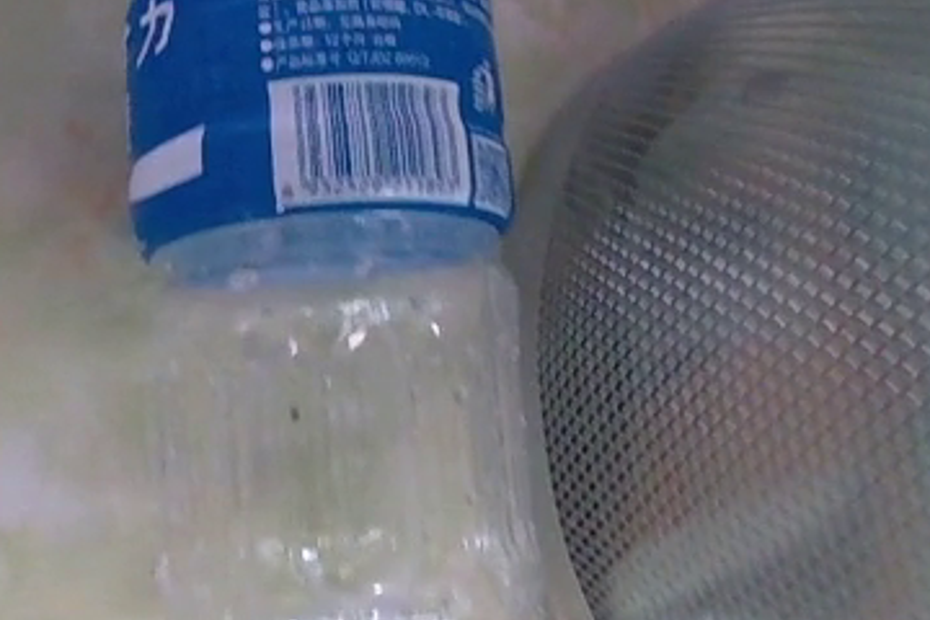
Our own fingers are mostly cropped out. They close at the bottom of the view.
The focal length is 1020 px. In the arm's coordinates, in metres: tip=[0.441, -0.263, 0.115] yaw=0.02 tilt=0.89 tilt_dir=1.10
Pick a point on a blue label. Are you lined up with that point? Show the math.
Blue label: at (313, 68)
Where the gripper would land if lowered straight down: (71, 582)
Gap right in the picture ≈ 0.012 m
Gap up in the picture ≈ 0.074 m
Picture right, in the arm's axes = (cos(yaw), sin(yaw)) = (cos(0.02), sin(0.02)) = (1.000, 0.020)
Picture up, in the arm's axes = (-sin(yaw), cos(yaw)) = (-0.020, 1.000)
Move = gap right · picture right + gap up · picture up = 0.012 · (1.000, 0.020) + 0.074 · (-0.020, 1.000) = (0.011, 0.074) m
New position = tip + move = (0.441, -0.263) + (0.011, 0.074) = (0.452, -0.189) m
Distance to move = √(0.011² + 0.074²) = 0.075 m
Lined up (within 0.02 m)? 0.075 ≥ 0.02, so no
